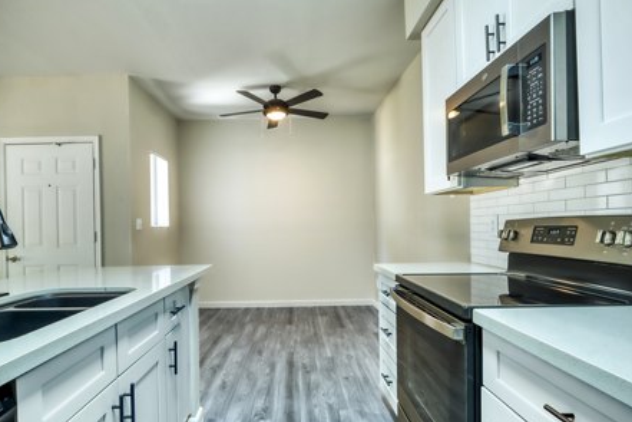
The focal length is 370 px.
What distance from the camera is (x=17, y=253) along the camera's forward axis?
352 centimetres

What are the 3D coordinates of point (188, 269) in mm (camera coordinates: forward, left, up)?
(2157, 772, -352)

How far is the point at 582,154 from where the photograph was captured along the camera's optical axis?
112 centimetres

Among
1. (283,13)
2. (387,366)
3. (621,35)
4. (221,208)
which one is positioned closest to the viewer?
(621,35)

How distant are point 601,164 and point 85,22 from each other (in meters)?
3.32

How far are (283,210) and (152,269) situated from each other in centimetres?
316

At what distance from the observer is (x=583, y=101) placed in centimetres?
110

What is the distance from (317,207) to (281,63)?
88.1 inches

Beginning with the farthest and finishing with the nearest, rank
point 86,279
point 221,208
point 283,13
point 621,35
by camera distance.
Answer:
point 221,208
point 283,13
point 86,279
point 621,35

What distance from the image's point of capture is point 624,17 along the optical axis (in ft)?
3.18

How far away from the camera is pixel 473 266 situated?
86.6 inches

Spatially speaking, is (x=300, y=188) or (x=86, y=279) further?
(x=300, y=188)

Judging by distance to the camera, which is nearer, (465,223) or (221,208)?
(465,223)

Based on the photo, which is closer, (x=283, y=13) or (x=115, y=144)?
(x=283, y=13)

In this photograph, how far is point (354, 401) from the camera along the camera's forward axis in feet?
7.89

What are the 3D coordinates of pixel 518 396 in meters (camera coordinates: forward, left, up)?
(0.90, -0.48, -0.45)

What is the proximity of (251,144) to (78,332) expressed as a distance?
4585 millimetres

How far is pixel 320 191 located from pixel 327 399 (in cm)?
328

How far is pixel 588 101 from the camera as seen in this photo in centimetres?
108

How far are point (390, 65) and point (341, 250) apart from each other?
257 cm

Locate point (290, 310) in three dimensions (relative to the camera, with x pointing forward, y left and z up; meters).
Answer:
(4.96, 0.37, -1.37)

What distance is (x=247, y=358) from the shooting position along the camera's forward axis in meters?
3.18

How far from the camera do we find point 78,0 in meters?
2.49
